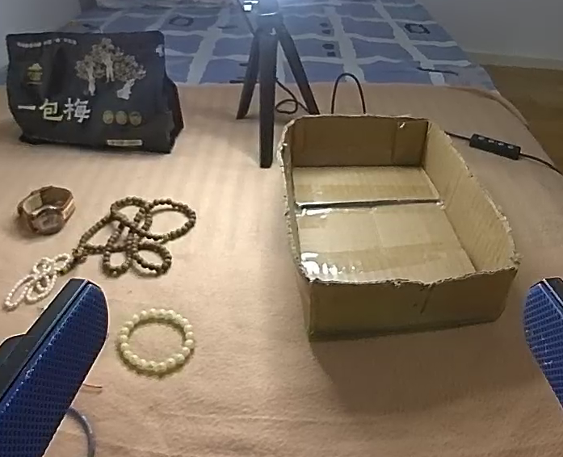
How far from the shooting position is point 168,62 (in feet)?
2.85

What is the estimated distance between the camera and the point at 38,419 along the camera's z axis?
80 mm

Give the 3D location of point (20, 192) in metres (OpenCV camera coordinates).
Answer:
(-0.302, -0.030, 0.519)

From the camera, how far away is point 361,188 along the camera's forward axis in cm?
52.1

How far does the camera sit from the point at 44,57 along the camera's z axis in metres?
0.55

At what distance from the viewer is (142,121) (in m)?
0.57

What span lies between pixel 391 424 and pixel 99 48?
50.2 cm

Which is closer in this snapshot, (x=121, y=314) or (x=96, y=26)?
(x=121, y=314)

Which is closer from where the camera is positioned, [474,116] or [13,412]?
[13,412]

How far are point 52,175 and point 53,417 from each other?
527 mm

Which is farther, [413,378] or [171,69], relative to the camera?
[171,69]

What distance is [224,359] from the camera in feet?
1.18

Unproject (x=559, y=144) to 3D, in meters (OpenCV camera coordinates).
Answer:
(0.819, -0.223, 1.290)

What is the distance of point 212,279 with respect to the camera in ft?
1.39

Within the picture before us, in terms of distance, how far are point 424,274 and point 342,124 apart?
205 mm

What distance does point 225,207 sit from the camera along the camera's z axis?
50.9 centimetres

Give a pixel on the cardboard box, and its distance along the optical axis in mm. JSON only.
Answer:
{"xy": [397, 222], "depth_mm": 480}

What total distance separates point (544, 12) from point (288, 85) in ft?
4.89
